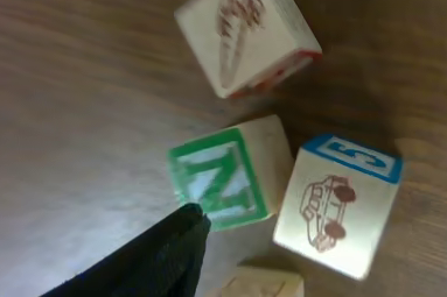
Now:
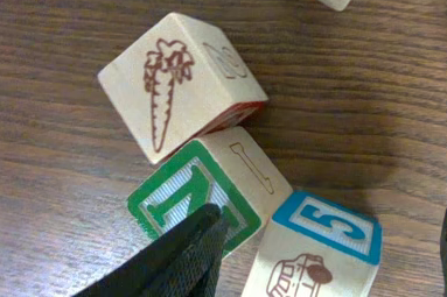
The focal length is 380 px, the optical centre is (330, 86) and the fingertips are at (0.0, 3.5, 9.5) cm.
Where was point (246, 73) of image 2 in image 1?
[304, 25]
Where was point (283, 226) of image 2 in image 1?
[312, 153]
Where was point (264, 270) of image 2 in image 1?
[297, 193]
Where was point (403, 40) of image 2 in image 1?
out of view
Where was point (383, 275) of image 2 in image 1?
[408, 216]
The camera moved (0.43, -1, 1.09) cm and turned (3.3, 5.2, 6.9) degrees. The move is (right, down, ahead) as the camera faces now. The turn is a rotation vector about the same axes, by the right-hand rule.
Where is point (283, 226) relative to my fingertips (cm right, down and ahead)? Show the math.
Match in image 1: (312, 153)
Lens distortion: small
Without the rotation = (312, 153) rotated by (-3.3, -5.2, -6.9) degrees = (287, 180)
Shift in y = 180 − 226 = -46 px
Pixels from centre = 180 − 86 = 94 px
Depth = (focal length × move down − pixels from centre × move ahead) / shift = (380 × (-1) − 94 × 1.09) / (-46) = (-380 − 102.46) / (-46) = -482.46 / (-46) = 10.5 cm
Right of the camera = (x − centre x) × depth / focal length = (283 − 330) × 10.5 / 380 = -1.3 cm
Down from the camera = (y − centre y) × depth / focal length = (226 − 86) × 10.5 / 380 = 3.9 cm
From the fingertips = (right, down, depth) − fingertips = (-1.3, 3.9, 10.5) − (0.0, 3.5, 9.5) = (-1.3, 0.4, 1.0) cm
Between the fingers? maybe
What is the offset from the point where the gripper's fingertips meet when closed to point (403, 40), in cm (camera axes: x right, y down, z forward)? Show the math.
Match in image 1: out of view, so can't triangulate
Estimated depth ≈ 12.2 cm
Right of the camera = (x − centre x) × depth / focal length = (403 − 330) × 12.2 / 380 = 2.3 cm
Down from the camera = (y − centre y) × depth / focal length = (40 − 86) × 12.2 / 380 = -1.5 cm
From the fingertips = (right, down, depth) − fingertips = (2.3, -1.5, 12.2) − (0.0, 3.5, 9.5) = (2.3, -5.0, 2.7) cm
Between the fingers? no
